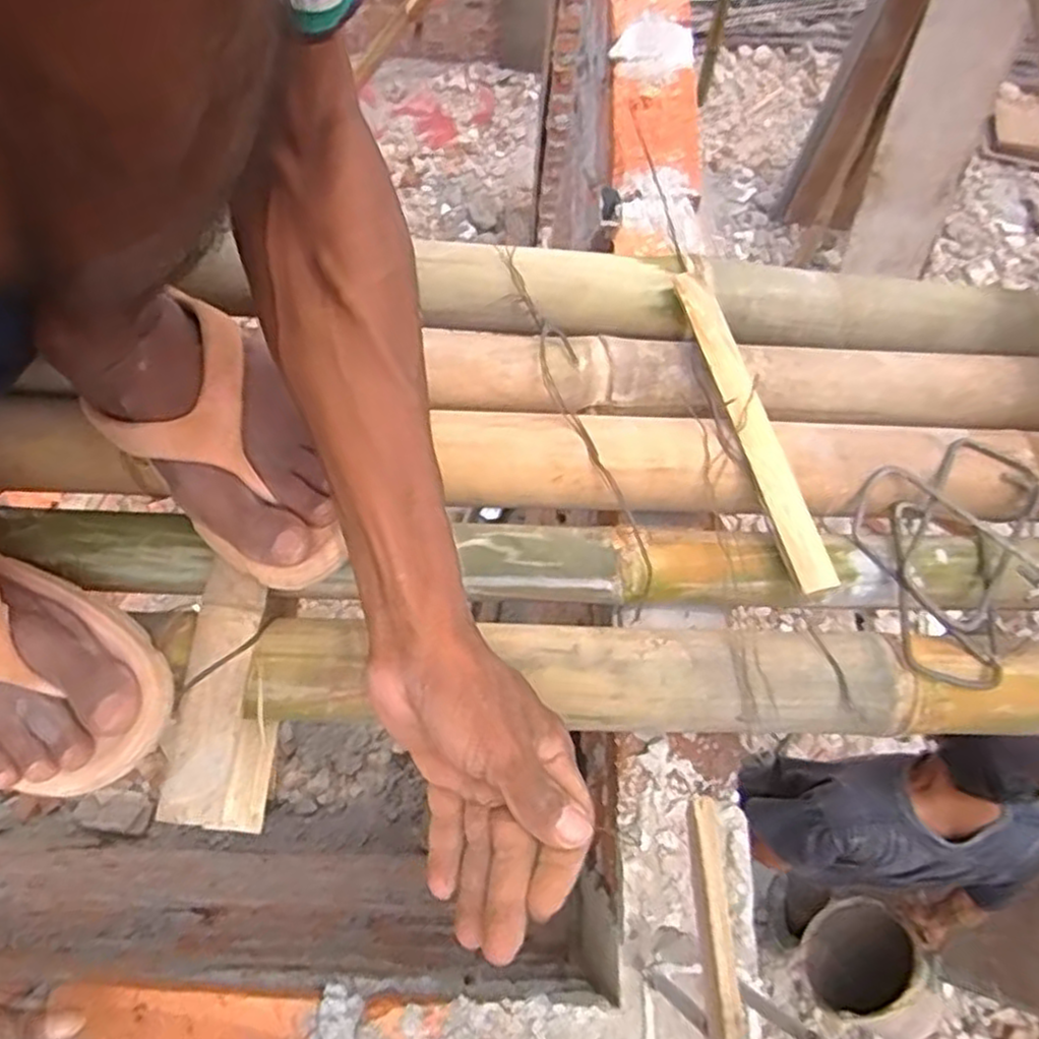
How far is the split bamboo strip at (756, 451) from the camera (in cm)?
48.1
